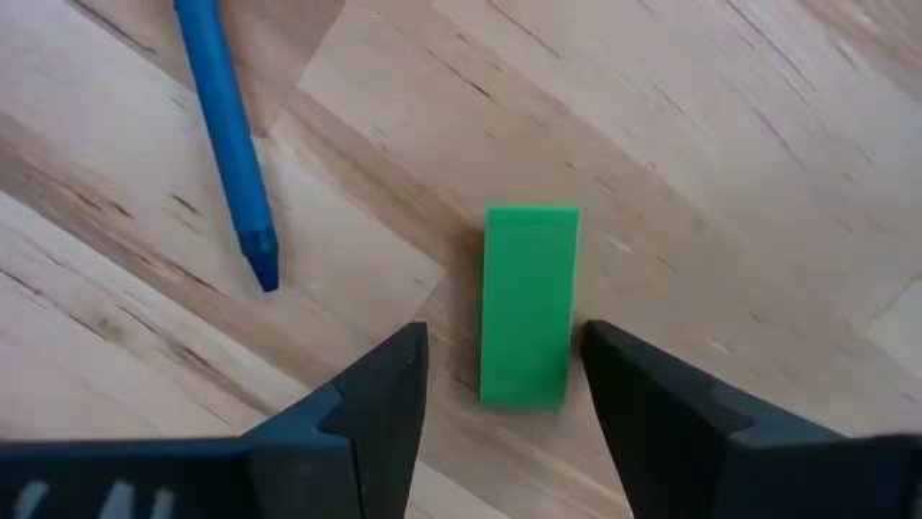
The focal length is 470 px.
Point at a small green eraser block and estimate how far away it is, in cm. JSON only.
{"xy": [533, 232], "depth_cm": 8.8}
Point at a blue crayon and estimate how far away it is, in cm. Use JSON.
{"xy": [222, 87], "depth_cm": 8.9}
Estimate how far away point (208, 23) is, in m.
0.087
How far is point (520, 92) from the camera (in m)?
0.093
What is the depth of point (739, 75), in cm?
9.2
